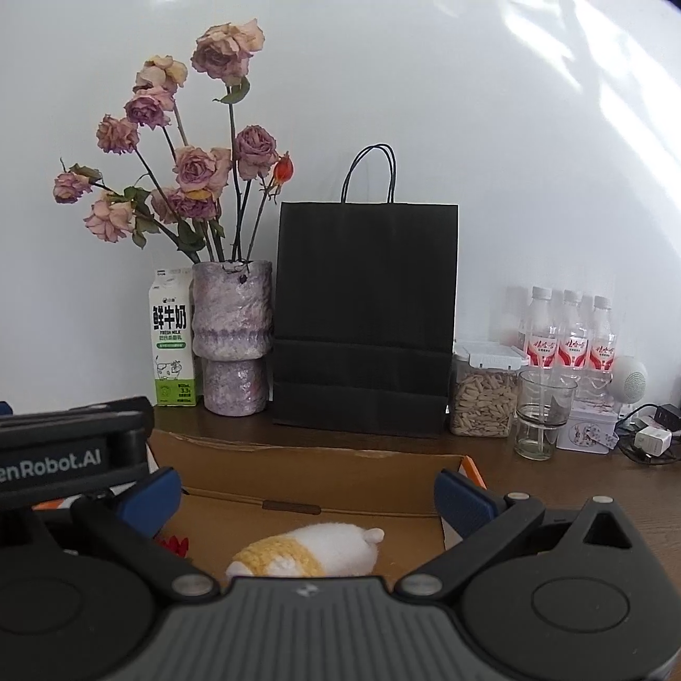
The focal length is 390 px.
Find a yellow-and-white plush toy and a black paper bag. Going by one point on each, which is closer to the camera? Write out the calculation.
Yellow-and-white plush toy: pixel (327, 549), depth ≈ 24.8 cm
Black paper bag: pixel (364, 275), depth ≈ 51.2 cm
Compare the depths: 24.8 < 51.2
Answer: yellow-and-white plush toy
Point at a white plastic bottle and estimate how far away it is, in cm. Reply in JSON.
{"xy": [539, 332], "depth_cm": 52.6}
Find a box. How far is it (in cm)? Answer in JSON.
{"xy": [248, 493], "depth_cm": 38.0}
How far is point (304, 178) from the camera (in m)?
0.583
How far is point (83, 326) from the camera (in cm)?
76.3
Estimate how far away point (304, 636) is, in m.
0.044
